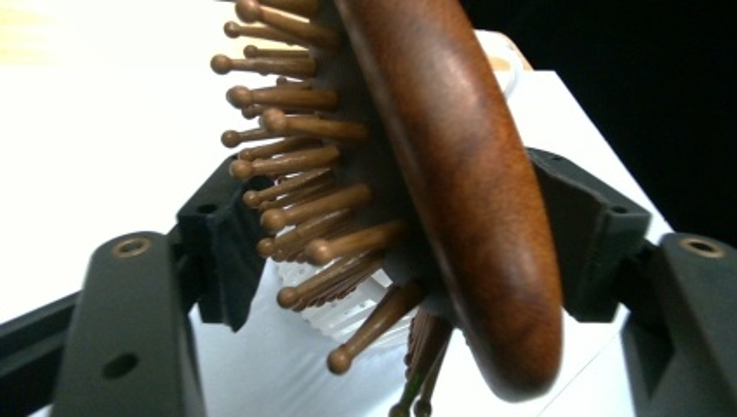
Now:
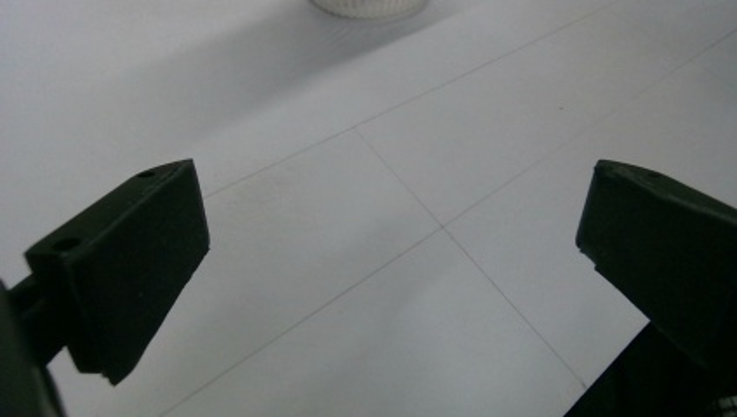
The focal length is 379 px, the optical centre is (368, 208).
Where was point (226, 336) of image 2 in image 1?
out of view
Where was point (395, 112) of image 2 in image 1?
out of view
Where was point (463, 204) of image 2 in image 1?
out of view
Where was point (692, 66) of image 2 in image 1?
out of view
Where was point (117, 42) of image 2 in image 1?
out of view
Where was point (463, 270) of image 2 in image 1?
out of view
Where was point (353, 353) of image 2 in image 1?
out of view
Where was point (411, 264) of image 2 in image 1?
out of view
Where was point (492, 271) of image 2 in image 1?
out of view
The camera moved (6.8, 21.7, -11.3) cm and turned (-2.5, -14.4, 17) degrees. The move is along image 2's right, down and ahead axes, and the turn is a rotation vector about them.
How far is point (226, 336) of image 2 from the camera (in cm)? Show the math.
In image 1: out of view, so can't triangulate
Depth by eye ~ 18.1 cm
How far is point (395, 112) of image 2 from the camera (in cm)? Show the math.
In image 1: out of view, so can't triangulate
Depth by eye ~ 27.1 cm
